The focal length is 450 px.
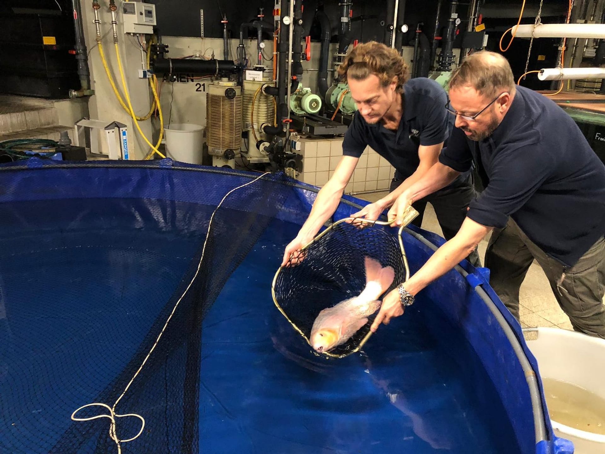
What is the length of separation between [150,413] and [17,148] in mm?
2884

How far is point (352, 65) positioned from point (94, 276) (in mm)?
1663

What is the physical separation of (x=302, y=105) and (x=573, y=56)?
269 cm

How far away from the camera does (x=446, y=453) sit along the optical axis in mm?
1447

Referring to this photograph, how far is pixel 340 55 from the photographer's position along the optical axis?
451 cm

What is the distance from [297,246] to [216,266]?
0.59m

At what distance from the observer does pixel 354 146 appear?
1976mm

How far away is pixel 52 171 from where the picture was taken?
10.0ft

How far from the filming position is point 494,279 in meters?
1.97

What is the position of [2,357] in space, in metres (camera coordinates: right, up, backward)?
(-1.16, -0.50, -1.73)

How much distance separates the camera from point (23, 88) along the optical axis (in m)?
4.25

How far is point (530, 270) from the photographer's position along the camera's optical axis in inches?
111

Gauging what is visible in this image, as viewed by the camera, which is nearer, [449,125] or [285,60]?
[449,125]

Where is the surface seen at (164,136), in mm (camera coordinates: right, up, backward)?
(-1300, 850, -4223)

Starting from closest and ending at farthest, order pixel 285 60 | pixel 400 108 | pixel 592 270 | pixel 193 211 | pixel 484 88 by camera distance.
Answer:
pixel 484 88
pixel 592 270
pixel 400 108
pixel 193 211
pixel 285 60

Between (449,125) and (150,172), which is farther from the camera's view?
(150,172)

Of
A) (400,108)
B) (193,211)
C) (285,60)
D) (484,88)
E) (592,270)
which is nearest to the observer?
(484,88)

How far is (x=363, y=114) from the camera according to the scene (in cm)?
168

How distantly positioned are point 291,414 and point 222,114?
296 centimetres

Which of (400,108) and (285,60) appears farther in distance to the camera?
(285,60)

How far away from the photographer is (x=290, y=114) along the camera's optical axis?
4359 mm

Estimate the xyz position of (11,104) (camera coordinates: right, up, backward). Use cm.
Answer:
(-274, 116, -423)

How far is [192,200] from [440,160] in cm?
204
